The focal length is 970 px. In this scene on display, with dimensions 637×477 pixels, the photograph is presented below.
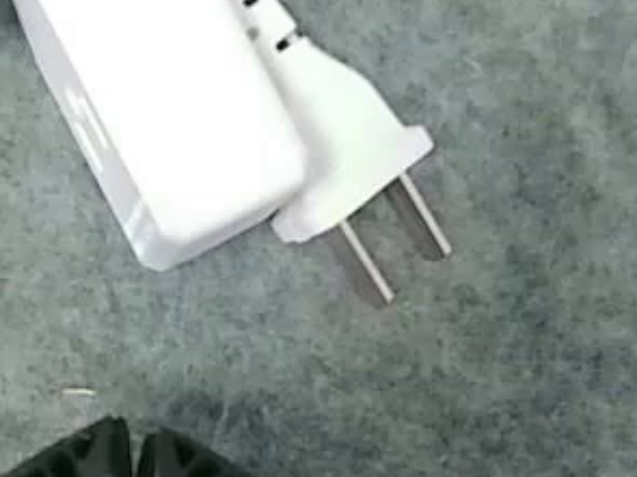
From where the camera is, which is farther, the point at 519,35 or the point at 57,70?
the point at 519,35

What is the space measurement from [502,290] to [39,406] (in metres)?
0.07

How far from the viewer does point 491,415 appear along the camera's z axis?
154mm

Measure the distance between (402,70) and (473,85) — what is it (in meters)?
0.01

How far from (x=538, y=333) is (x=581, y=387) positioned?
1.1cm

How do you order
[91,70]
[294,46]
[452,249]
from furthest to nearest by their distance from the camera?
[452,249] > [294,46] > [91,70]

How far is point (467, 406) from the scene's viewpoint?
15.3 centimetres

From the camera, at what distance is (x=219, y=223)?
117 millimetres

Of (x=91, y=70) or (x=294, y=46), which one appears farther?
(x=294, y=46)

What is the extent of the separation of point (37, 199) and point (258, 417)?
0.04 meters

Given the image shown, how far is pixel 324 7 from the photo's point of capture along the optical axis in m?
0.16

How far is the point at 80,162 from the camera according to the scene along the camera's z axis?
14.1 centimetres

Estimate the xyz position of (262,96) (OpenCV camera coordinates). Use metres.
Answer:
(-0.007, -0.017, 0.120)

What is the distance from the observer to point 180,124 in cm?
11.6

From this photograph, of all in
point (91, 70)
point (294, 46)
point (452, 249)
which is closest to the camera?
point (91, 70)

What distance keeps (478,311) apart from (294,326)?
0.03 meters

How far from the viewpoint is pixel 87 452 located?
119 mm

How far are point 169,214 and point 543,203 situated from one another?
0.07 metres

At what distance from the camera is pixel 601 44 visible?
16.9 centimetres

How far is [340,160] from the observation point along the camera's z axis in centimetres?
13.5

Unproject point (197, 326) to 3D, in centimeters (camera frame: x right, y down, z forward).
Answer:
(-1.8, 1.3, 14.2)

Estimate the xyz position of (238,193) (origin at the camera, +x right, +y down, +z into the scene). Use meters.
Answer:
(-0.010, -0.005, 0.117)
